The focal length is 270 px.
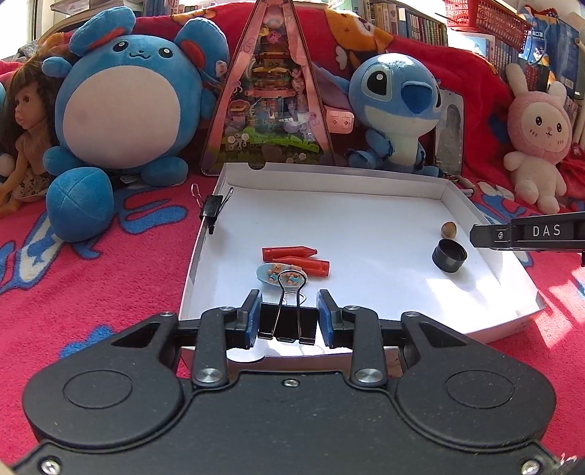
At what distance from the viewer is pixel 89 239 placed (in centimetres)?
22.1

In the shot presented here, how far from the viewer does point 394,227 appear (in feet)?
0.92

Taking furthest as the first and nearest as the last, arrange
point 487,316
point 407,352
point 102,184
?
1. point 102,184
2. point 487,316
3. point 407,352

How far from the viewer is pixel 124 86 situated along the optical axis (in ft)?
0.73

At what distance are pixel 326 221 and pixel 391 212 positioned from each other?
86mm

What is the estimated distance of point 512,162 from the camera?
0.41 metres

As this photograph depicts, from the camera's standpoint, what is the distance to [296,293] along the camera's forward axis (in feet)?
0.65

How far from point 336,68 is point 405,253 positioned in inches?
11.84

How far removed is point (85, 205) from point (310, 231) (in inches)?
8.72

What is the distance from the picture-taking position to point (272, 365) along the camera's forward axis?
0.14 metres

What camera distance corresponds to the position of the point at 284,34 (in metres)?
0.25

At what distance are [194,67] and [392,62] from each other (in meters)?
0.25

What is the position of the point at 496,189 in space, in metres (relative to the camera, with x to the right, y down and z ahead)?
(0.390, -0.077, 0.405)

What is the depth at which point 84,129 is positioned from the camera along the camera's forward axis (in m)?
0.22

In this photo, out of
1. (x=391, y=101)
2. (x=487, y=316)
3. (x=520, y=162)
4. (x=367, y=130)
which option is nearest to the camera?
(x=487, y=316)

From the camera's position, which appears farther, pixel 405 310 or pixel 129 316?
pixel 405 310

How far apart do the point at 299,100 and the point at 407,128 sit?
14.8cm

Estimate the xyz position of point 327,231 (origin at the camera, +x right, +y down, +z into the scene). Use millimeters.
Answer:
(35, 1, 265)

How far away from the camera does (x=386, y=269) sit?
0.23 metres

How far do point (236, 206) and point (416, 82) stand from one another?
0.27 metres

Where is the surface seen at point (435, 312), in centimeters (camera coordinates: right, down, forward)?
(12.0, 6.8, 19.7)

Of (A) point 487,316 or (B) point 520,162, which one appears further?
(B) point 520,162

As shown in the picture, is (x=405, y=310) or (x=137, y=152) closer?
(x=405, y=310)
